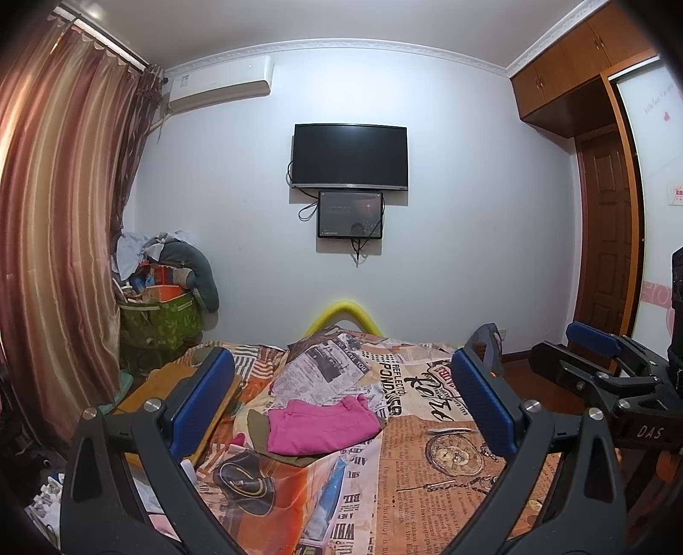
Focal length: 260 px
[request] Guess how far pixel 267,170 is from the lens.
[a] 5.2 ft
[b] 3.3 ft
[c] 8.1 ft
[d] 2.1 ft
[reply] a
[request] Guess how far pixel 347,185 is from the lens.
[a] 5.0 ft
[b] 3.1 ft
[reply] a
[request] Guess how far pixel 452,93 is from the lens.
[a] 2.4 ft
[b] 4.9 ft
[reply] b
[request] Guess how far pixel 383,141 is from the lens.
[a] 15.3 ft
[b] 4.9 ft
[c] 27.0 ft
[d] 8.6 ft
[reply] b
[request] Guess how far pixel 267,441 is from the lens.
[a] 1.6 ft
[b] 5.7 ft
[c] 3.7 ft
[d] 2.4 ft
[reply] a
